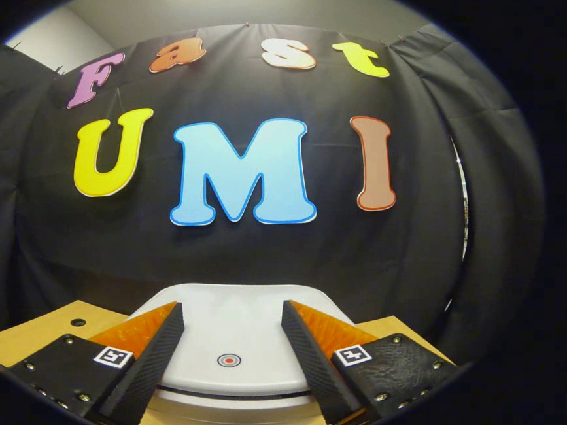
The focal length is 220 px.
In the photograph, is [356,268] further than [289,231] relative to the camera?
Yes

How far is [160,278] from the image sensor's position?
0.449 meters

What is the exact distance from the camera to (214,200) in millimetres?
447

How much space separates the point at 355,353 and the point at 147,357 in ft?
0.305

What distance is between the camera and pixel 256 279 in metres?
0.491

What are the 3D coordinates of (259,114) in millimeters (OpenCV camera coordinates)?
(-48, -286, 477)

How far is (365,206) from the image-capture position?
533mm

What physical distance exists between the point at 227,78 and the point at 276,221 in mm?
484

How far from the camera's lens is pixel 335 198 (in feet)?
1.673

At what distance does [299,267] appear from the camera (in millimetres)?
507

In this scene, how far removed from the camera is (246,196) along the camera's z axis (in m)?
0.452

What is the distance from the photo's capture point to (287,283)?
506 millimetres

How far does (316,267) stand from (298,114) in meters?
0.449

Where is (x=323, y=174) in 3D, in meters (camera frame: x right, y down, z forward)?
(0.101, -0.105, 0.499)

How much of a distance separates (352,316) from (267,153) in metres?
0.599

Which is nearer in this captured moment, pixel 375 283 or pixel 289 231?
pixel 289 231

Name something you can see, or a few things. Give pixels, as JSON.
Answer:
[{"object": "white plastic desktop garbage bin", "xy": [230, 392]}, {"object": "black cloth wall", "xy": [8, 235]}, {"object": "light wooden worktop", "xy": [28, 333]}]
